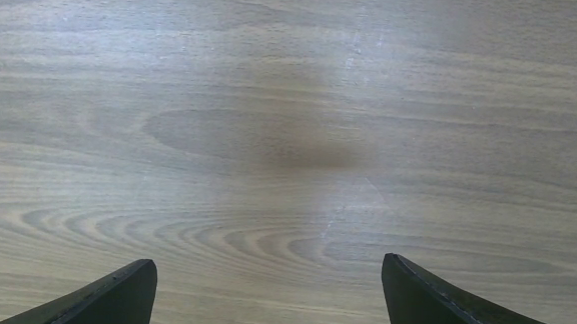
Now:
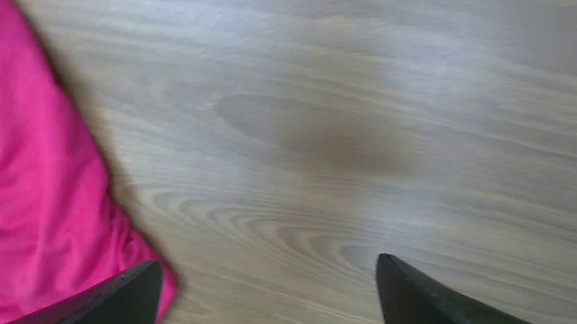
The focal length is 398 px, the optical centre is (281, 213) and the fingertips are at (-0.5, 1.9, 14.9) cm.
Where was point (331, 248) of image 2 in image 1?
[279, 245]
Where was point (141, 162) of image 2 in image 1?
[79, 192]
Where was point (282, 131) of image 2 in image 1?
[214, 141]
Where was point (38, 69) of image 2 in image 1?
out of view
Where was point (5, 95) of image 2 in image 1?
out of view
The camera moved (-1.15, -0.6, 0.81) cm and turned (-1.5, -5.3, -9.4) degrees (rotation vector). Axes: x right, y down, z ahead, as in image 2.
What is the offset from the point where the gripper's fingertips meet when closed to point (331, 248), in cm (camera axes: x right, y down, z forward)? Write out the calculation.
In image 1: (279, 245)
Lens distortion: small
With the camera's turn undone = (279, 245) rotated by (1.5, 5.3, 9.4) degrees = (311, 237)
Disparity in x = 311 - 331 = -20 px
Pixels from centre = 311 - 281 = 30 px
Depth = (focal length · move right - pixels from centre · move ahead) / disparity = (398 · (-1.15) - 30 · 0.81) / (-20) = (-457.7 - 24.3) / (-20) = -482 / (-20) = 24.1 cm
Right of the camera = (x - centre x) · depth / focal length = (331 - 281) · 24.1 / 398 = 3.0 cm
Down from the camera = (y - centre y) · depth / focal length = (248 - 213) · 24.1 / 398 = 2.1 cm
From the fingertips = (right, down, depth) - fingertips = (3.0, 2.1, 24.1) - (-0.5, 1.9, 14.9) = (3.5, 0.2, 9.2) cm
Between the fingers? no
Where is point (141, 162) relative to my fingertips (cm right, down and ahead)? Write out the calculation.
In image 1: (79, 192)
Lens distortion: small, but the point shifts too little to triangulate reliably
Estimated depth ≈ 25.6 cm
Right of the camera = (x - centre x) · depth / focal length = (141 - 281) · 25.6 / 398 = -9.0 cm
Down from the camera = (y - centre y) · depth / focal length = (162 - 213) · 25.6 / 398 = -3.3 cm
From the fingertips = (right, down, depth) - fingertips = (-9.0, -3.3, 25.6) - (-0.5, 1.9, 14.9) = (-8.5, -5.2, 10.7) cm
Between the fingers? no
